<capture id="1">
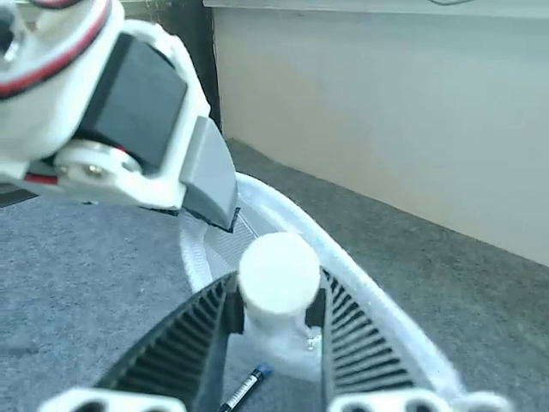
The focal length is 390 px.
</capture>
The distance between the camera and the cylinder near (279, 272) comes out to 113 millimetres.
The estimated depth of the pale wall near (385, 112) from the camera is 484 millimetres.
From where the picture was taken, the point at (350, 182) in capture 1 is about 571 millimetres away.
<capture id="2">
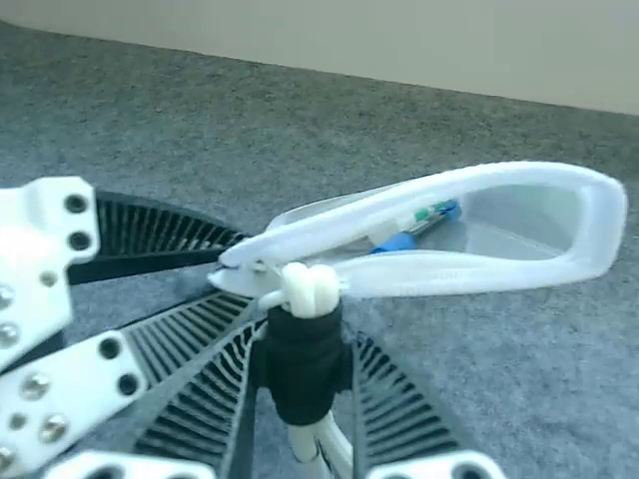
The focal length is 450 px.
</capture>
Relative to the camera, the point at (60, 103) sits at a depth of 468 millimetres.
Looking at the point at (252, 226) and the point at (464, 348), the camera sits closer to the point at (464, 348).
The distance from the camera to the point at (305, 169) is 390 millimetres.
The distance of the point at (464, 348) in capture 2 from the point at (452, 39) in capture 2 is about 315 millimetres.
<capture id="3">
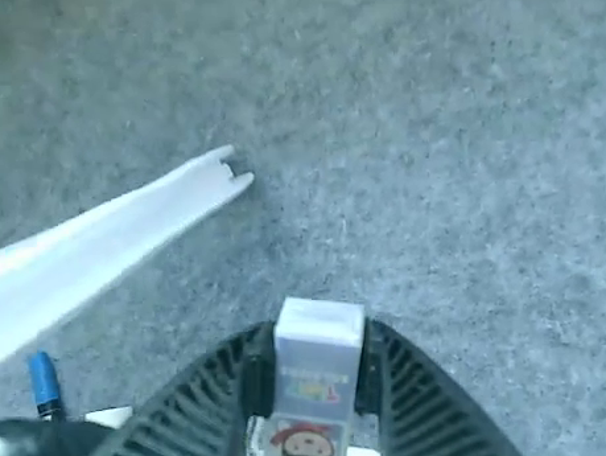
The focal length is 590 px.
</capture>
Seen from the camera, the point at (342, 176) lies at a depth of 256 millimetres.
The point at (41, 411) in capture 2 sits 104 millimetres from the camera.
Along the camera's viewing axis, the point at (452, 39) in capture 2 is 442 millimetres out.
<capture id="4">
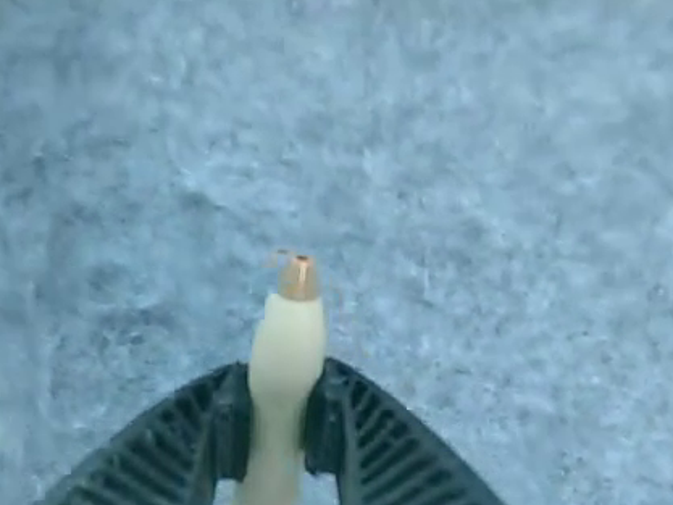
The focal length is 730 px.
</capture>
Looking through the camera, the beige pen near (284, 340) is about 114 millimetres away.
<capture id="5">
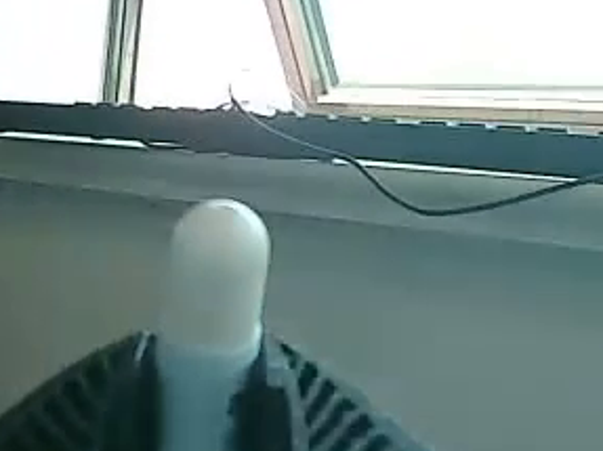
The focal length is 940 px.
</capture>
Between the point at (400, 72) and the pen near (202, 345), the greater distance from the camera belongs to the point at (400, 72).
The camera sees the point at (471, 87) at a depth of 694 millimetres.
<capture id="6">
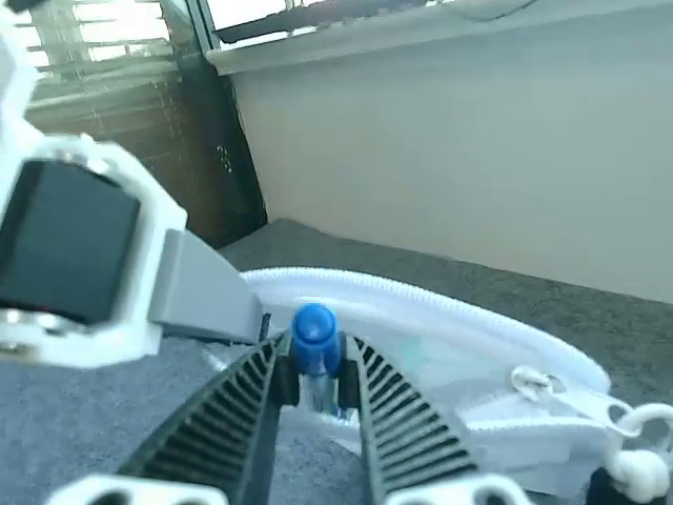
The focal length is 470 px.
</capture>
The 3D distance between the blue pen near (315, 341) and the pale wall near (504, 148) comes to 385 millimetres.
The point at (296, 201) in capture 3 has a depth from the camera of 264 millimetres.
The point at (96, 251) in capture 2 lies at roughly 134 millimetres from the camera.
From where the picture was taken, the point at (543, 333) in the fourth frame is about 186 millimetres away.
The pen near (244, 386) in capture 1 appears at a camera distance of 293 millimetres.
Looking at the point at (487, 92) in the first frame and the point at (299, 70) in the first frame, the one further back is the point at (299, 70) in the first frame.
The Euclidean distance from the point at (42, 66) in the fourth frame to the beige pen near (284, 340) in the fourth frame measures 147 millimetres.
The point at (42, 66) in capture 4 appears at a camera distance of 216 millimetres.
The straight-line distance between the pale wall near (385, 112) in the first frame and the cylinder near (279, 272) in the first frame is 416 millimetres.
